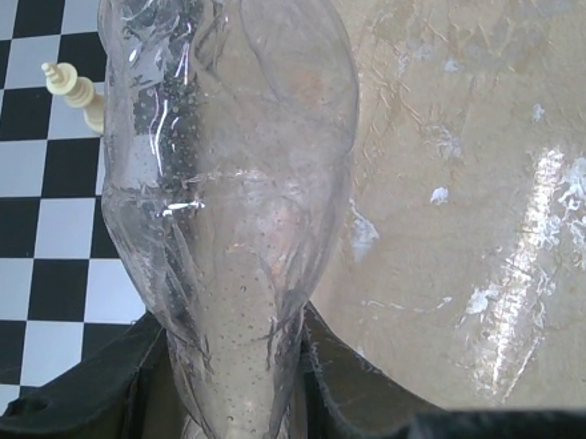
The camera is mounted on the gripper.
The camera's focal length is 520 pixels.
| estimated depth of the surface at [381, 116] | 300 mm |
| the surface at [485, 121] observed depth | 291 mm |
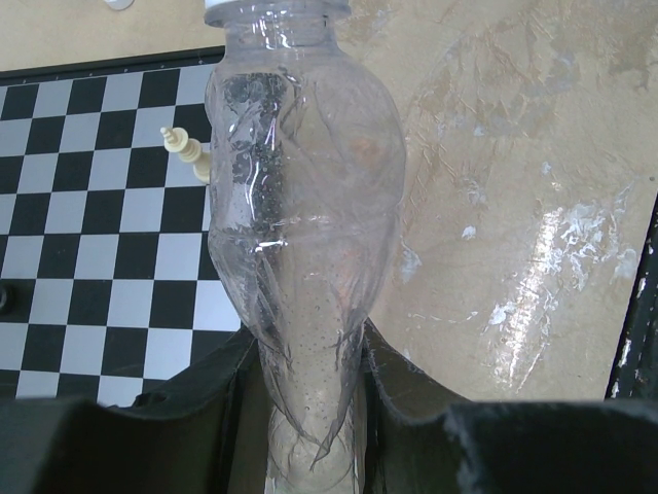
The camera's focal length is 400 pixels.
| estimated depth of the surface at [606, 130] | 277 mm |
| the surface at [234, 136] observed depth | 80 mm |
